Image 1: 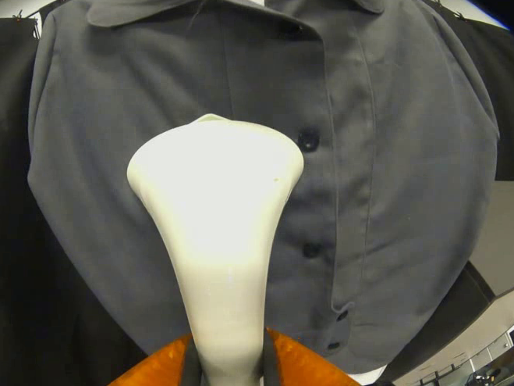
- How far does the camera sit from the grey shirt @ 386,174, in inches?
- 8.1 inches
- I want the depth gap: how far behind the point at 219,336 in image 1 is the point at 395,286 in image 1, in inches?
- 6.1 inches
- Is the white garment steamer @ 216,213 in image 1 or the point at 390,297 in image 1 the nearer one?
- the white garment steamer @ 216,213 in image 1
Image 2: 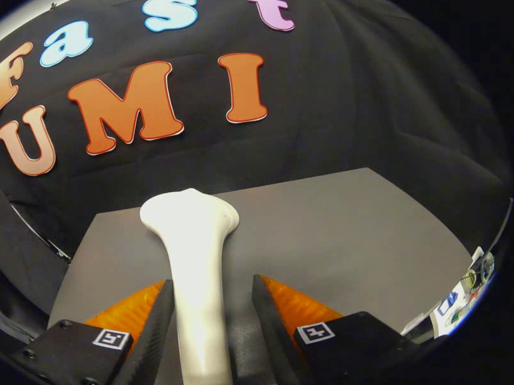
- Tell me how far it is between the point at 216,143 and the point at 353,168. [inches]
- 30.0 inches
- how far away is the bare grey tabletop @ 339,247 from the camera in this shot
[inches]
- 8.5 inches
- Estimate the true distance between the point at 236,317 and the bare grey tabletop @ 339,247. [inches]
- 5.4 inches
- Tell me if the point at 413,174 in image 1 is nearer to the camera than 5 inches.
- no
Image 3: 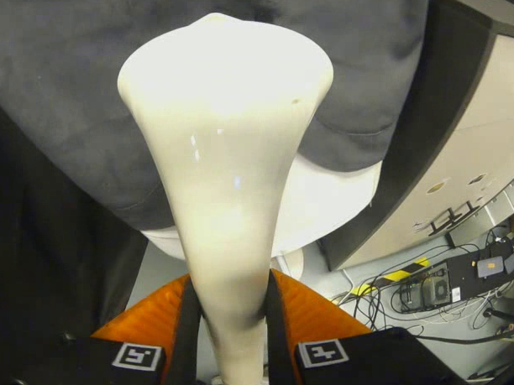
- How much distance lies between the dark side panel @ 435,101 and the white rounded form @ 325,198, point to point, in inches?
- 8.7 inches
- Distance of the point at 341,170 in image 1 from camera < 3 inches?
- no
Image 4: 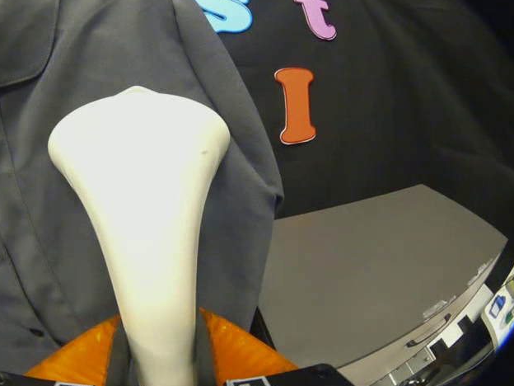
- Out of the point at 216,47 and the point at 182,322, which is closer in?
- the point at 182,322
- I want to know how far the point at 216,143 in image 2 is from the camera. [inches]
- 31.2 inches
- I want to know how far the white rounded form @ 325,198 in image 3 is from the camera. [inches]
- 15.6 inches
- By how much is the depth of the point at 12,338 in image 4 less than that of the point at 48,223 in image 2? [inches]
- 18.4 inches
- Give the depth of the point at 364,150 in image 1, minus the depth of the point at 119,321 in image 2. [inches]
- 5.0 inches
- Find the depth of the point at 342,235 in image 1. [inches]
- 8.7 inches
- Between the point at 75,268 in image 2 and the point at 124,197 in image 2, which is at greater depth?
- the point at 124,197 in image 2
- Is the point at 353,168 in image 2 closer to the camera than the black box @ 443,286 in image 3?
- no
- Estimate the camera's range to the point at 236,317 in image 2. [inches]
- 5.6 inches
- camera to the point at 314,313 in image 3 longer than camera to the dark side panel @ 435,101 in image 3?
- no
